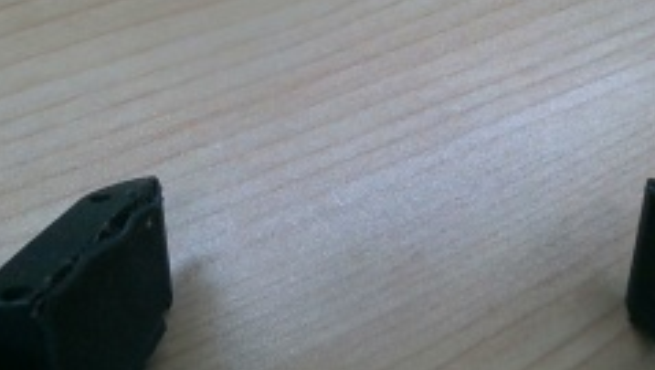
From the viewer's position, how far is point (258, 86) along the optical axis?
0.412ft

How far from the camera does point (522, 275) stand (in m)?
0.106

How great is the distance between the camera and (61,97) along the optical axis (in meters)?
0.126

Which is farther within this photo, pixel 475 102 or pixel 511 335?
pixel 475 102

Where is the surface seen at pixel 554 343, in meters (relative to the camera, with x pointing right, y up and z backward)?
(0.039, -0.027, -0.100)

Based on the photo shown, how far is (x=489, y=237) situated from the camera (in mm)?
109

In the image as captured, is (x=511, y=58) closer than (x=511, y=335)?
No

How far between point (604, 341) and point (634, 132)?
4.4 cm

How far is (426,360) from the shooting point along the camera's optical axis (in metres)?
0.099

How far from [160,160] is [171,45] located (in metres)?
0.029

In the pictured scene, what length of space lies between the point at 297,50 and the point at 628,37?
0.074 m

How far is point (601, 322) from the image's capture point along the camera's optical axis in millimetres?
102

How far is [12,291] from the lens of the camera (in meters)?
0.064

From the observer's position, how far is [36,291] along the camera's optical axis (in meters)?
0.063

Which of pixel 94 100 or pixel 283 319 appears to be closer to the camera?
pixel 283 319

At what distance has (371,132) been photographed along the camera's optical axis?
120 millimetres

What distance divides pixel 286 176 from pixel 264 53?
0.102 feet

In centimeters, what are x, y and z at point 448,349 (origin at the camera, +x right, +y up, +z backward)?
(2.0, -2.8, -10.0)

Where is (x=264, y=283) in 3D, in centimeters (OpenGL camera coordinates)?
(-1.1, -1.7, -10.6)

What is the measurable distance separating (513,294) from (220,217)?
0.180 ft

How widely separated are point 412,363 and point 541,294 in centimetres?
2.6
